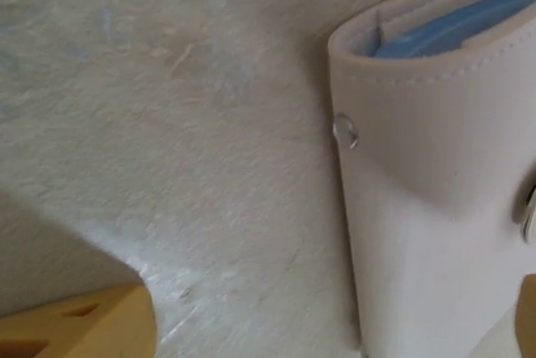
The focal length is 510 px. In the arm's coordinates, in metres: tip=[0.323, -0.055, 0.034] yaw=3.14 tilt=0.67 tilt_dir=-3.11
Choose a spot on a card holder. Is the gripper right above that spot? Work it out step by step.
Card holder: pixel (473, 183)
Going straight down, the gripper lands at: (272, 244)
Error right in the image: about 0.033 m
Error up in the image: about 0.015 m
Image right, in the arm's axes = (cos(yaw), sin(yaw)) = (cos(3.14), sin(3.14)) = (-1.000, 0.002)
Image up, in the arm's axes = (-sin(yaw), cos(yaw)) = (-0.002, -1.000)
Move = error right * image right + error up * image up = 0.033 * (-1.000, 0.002) + 0.015 * (-0.002, -1.000) = (-0.033, -0.015) m
Target = tip + move = (0.323, -0.055) + (-0.033, -0.015) = (0.290, -0.070) m
Distance to move = sqrt((-0.033)^2 + (-0.015)^2) = 0.036 m
Lined up (within 0.02 m)? 0.036 >= 0.02, so no
